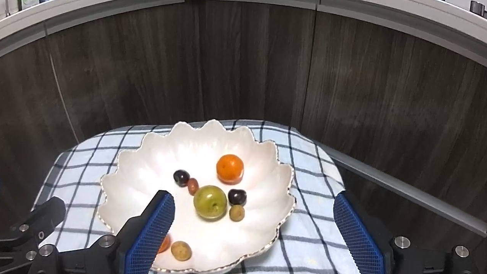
- Can you estimate how wide the green fruit at (208,200) actually is? Reply in plain English.
- Best guess: 0.047 m.
- Which of the green fruit at (208,200) or the small tan rough-skinned round fruit at (181,250) is the shorter distance from the camera? Reply in plain English.
- The small tan rough-skinned round fruit is nearer.
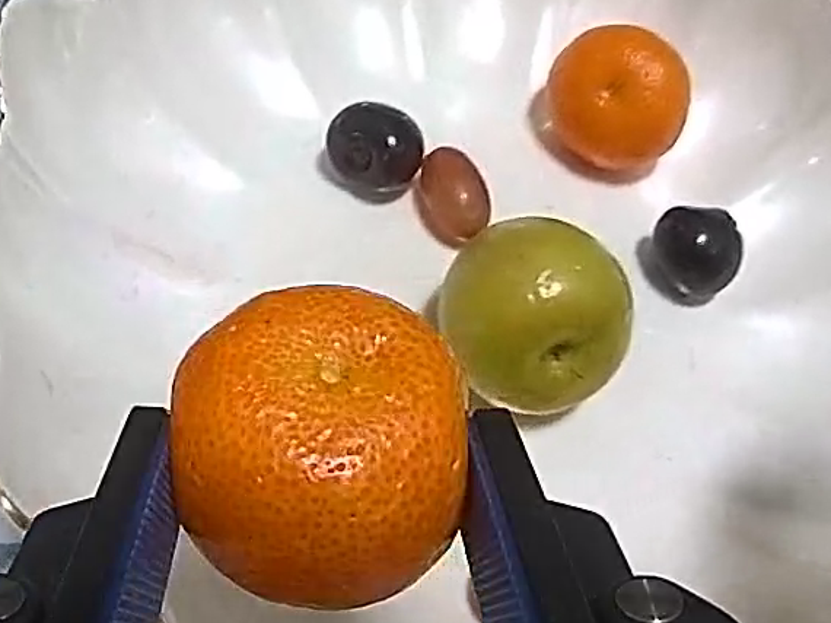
- Can you estimate how wide the blueberry at (372,143) actually is? Reply in plain English.
- Best guess: 0.029 m.
- Which of the big orange mandarin at (315,426) or the blueberry at (372,143) is the shorter distance from the camera? Reply in plain English.
- The big orange mandarin is nearer.
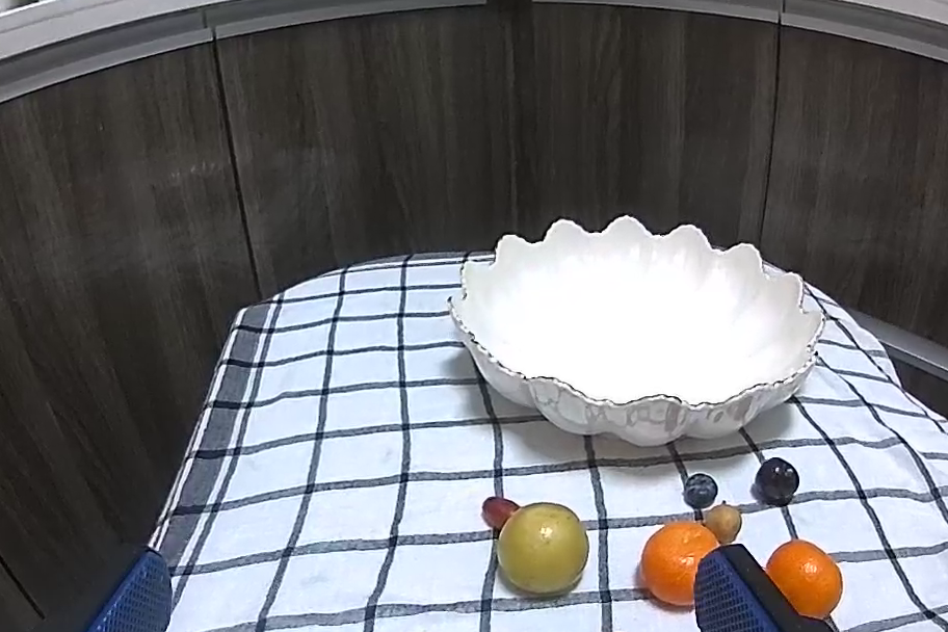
- Can you estimate how wide the yellow-green fruit at (541,544) actually is? Reply in plain English.
- Best guess: 0.047 m.
- Which of the white scalloped bowl or the yellow-green fruit at (541,544) is the shorter distance from the camera? Reply in plain English.
- The yellow-green fruit is nearer.
